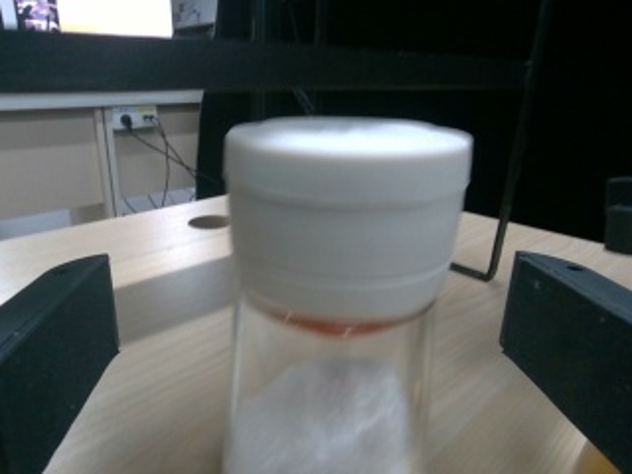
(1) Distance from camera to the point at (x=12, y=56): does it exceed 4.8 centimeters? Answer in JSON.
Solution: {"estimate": true}
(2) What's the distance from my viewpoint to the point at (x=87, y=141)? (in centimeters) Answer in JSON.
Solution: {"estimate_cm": 120.2}
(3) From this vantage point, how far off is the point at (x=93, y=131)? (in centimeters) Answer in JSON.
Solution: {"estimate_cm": 120.7}
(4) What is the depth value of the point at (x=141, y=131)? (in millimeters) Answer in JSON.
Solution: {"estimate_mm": 1300}
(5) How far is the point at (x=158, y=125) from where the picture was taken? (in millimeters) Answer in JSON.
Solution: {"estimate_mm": 1335}
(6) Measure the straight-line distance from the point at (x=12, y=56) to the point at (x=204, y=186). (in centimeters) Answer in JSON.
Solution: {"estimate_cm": 131.0}
